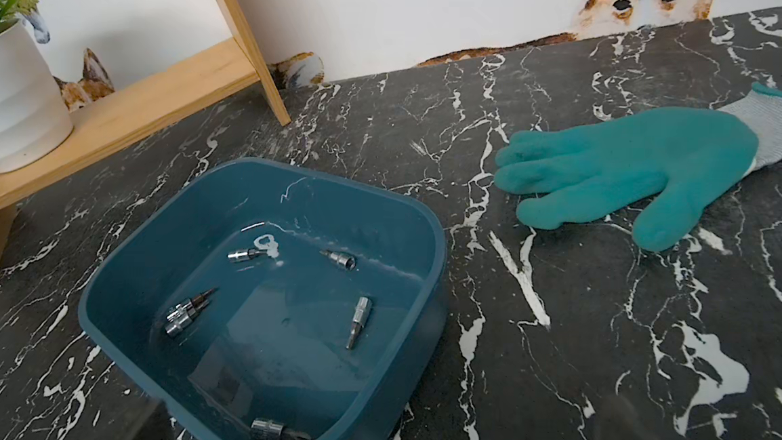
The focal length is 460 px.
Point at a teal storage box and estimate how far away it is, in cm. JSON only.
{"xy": [258, 361], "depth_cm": 31.3}
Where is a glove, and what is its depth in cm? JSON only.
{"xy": [683, 154], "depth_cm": 32.1}
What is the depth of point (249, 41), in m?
0.508
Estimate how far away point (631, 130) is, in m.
0.354
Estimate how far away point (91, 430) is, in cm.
31.4
